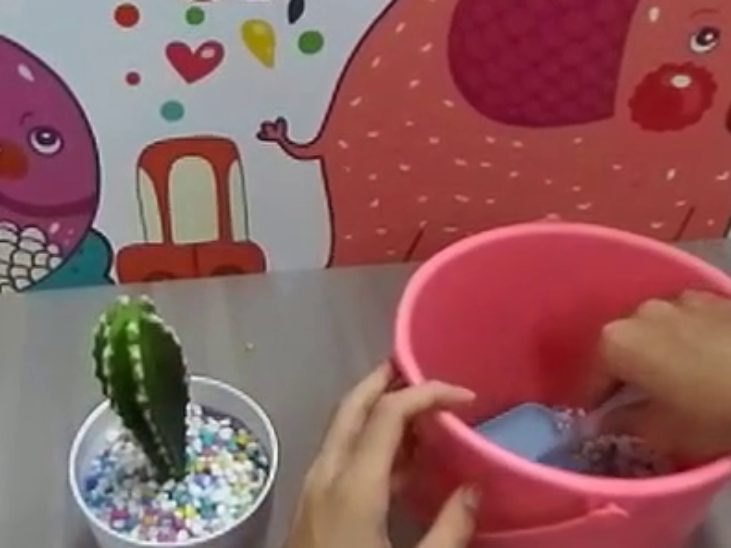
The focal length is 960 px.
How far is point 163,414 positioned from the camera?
0.537 metres

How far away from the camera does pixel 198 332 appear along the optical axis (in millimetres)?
834

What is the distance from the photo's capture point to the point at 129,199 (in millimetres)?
816

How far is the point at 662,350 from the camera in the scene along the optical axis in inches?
21.82

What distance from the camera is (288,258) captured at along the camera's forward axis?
88.2 cm

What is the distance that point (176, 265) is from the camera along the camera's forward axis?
2.848 ft

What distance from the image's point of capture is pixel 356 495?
50.5 cm
